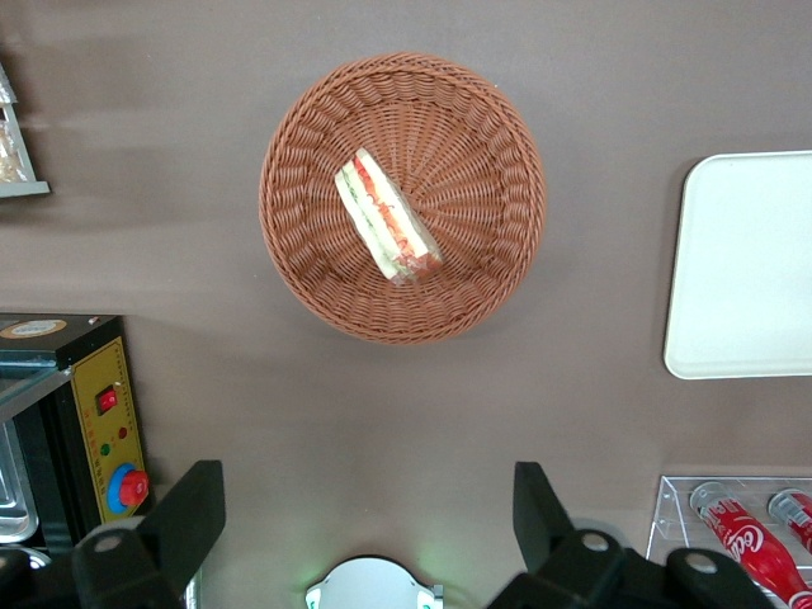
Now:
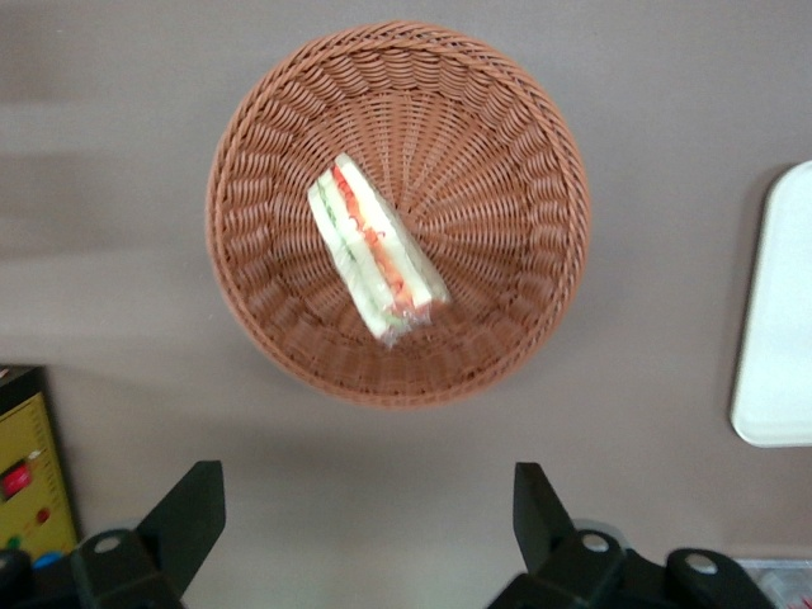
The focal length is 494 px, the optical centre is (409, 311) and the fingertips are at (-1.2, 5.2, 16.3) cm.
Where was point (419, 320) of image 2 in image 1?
[419, 267]
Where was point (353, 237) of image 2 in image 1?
[370, 209]
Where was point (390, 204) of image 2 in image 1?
[397, 186]
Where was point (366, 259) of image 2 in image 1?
[380, 224]
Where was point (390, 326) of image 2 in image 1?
[398, 271]
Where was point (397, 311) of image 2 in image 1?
[403, 260]
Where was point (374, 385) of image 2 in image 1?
[384, 326]
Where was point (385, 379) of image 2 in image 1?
[392, 322]
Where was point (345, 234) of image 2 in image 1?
[364, 207]
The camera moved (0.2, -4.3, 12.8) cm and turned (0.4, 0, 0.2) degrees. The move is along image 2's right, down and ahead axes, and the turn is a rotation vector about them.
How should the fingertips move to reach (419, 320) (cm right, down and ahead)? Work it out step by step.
In image 1: (419, 267)
Lens distortion: small
Corrected for the turn = (419, 267) rotated by (-0.4, 0, -0.2) degrees = (419, 270)
Parallax in y = 270 − 320 = -50 px
Pixels from centre = 270 − 311 = -41 px
Depth = (focal length × move down − pixels from centre × move ahead) / parallax = (494 × (-4.3) − (-41) × 12.8) / (-50) = (-2124.2 − (-524.8)) / (-50) = -1599.4 / (-50) = 32.0 cm
Right of the camera = (x − centre x) × depth / focal length = (419 − 409) × 32.0 / 494 = 0.6 cm
Down from the camera = (y − centre y) × depth / focal length = (320 − 311) × 32.0 / 494 = 0.6 cm
From the fingertips = (right, down, depth) − fingertips = (0.6, 0.6, 32.0) − (-1.2, 5.2, 16.3) = (1.8, -4.6, 15.7) cm
Between the fingers? no
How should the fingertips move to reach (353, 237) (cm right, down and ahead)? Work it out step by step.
In image 1: (370, 209)
Lens distortion: small, but there's too little parallax to triangulate reliably
Depth by eye ≈ 34.9 cm
Right of the camera = (x − centre x) × depth / focal length = (353 − 409) × 34.9 / 494 = -4.0 cm
Down from the camera = (y − centre y) × depth / focal length = (237 − 311) × 34.9 / 494 = -5.2 cm
From the fingertips = (right, down, depth) − fingertips = (-4.0, -5.2, 34.9) − (-1.2, 5.2, 16.3) = (-2.8, -10.4, 18.6) cm
Between the fingers? no
